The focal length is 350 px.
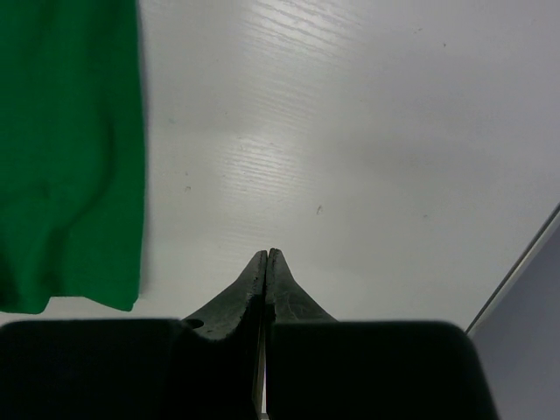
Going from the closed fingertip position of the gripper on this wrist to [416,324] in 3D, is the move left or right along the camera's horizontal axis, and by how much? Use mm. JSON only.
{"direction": "right", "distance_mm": 18}

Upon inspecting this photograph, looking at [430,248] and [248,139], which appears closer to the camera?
[248,139]

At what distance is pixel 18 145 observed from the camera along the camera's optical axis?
0.191m

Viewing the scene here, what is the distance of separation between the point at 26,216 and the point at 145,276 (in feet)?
0.273

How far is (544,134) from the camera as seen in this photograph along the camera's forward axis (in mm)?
248

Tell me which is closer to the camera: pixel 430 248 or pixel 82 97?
pixel 82 97

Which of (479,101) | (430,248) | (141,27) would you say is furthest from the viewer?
(430,248)

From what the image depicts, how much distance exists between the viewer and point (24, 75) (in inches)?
6.92

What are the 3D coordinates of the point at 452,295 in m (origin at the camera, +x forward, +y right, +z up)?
(0.316, 0.157, -0.076)

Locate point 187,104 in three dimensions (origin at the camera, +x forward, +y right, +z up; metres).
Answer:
(0.198, -0.054, 0.062)

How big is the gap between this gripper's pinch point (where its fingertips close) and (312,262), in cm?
12.5

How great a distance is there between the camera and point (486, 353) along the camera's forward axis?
36.7 cm

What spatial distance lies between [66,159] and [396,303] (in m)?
0.277

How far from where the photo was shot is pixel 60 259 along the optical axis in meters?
0.225

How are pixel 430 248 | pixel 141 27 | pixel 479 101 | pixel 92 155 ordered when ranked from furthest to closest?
pixel 430 248 → pixel 479 101 → pixel 92 155 → pixel 141 27

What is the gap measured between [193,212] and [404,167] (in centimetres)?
14.9

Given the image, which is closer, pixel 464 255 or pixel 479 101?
pixel 479 101

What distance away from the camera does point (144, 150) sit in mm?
206

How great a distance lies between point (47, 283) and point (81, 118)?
118 mm

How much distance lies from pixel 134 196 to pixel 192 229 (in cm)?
4.4

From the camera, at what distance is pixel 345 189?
0.243 meters

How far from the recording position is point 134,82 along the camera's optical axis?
0.611 feet

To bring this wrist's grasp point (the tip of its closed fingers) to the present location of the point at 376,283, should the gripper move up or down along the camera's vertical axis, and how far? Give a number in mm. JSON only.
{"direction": "down", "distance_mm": 41}

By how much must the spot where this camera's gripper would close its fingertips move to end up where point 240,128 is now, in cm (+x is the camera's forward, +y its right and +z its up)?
(6.0, -2.0, 7.0)

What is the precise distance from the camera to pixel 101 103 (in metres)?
0.187

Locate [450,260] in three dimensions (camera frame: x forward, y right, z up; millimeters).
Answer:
(294, 144, -41)

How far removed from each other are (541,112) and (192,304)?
290 millimetres
